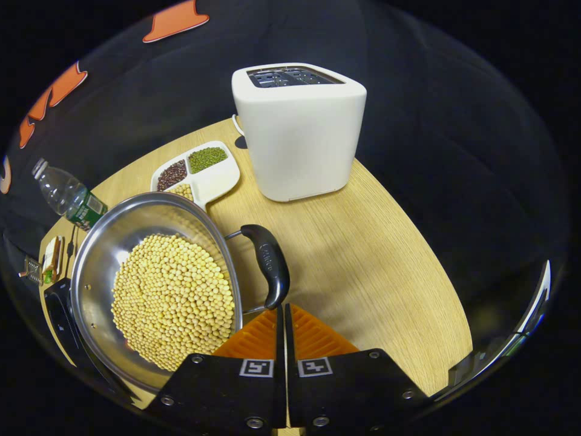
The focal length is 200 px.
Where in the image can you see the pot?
[157,290]

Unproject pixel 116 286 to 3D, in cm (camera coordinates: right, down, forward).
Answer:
(-23.2, 9.7, 17.4)

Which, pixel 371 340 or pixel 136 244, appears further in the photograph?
pixel 136 244

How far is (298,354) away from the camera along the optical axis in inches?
2.88

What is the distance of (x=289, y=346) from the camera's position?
8.0 centimetres

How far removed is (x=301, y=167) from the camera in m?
0.180

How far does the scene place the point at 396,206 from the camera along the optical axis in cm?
21.1

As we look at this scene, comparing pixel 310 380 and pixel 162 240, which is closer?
pixel 310 380

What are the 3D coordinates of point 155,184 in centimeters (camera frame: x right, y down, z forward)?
(-20.7, -6.5, 25.8)

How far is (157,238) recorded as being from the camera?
20.6 cm

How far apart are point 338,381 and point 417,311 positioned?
5.94 inches

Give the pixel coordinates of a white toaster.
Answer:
(299,130)

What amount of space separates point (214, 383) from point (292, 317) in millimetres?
73

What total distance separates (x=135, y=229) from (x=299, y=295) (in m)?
0.223

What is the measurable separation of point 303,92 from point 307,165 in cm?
7.9

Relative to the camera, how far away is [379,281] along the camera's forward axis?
0.167 metres

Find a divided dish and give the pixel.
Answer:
(199, 172)

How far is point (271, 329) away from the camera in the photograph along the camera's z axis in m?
0.097

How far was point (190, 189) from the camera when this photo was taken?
0.770 ft

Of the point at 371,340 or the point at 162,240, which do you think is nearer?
the point at 371,340

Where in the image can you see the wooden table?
(362, 266)
